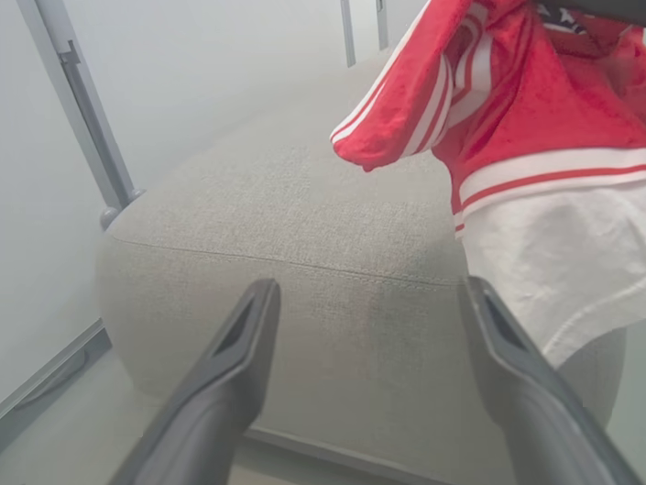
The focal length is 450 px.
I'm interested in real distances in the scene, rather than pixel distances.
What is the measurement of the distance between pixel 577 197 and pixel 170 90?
2.791 feet

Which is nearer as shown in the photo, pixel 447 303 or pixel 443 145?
pixel 443 145

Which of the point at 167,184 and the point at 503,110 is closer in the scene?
the point at 503,110

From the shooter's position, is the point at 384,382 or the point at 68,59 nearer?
the point at 384,382

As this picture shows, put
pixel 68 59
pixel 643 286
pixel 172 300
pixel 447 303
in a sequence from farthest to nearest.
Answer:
pixel 68 59 → pixel 172 300 → pixel 447 303 → pixel 643 286

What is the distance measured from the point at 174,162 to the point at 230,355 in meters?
0.893

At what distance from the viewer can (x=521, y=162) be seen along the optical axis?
187 millimetres

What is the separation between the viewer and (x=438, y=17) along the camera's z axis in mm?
182

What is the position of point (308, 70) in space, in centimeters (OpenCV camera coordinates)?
(-4.5, -51.5, 133.2)

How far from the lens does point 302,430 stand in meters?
0.469

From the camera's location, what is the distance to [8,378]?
2.244 ft

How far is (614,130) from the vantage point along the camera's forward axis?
172mm

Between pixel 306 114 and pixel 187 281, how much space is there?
12.23 inches

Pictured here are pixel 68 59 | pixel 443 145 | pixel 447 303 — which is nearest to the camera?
pixel 443 145

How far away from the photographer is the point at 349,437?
1.436 ft

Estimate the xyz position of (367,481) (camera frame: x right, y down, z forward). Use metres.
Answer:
(0.054, 0.290, 0.548)

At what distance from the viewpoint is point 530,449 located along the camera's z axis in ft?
0.209

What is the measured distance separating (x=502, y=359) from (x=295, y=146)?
0.484 m

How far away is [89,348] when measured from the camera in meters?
0.814

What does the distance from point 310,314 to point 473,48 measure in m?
0.253

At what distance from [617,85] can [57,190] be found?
740 mm

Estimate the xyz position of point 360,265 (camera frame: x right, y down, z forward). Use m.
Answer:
(0.030, 0.018, 0.362)

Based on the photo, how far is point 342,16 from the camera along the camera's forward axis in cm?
146.4
